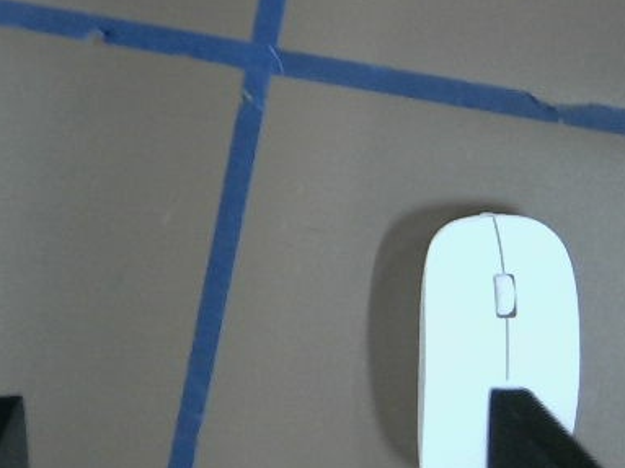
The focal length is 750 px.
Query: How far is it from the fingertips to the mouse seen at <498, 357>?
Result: Roughly 14.0 centimeters.
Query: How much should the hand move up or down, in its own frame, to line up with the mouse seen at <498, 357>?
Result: Down 2.8 centimeters.
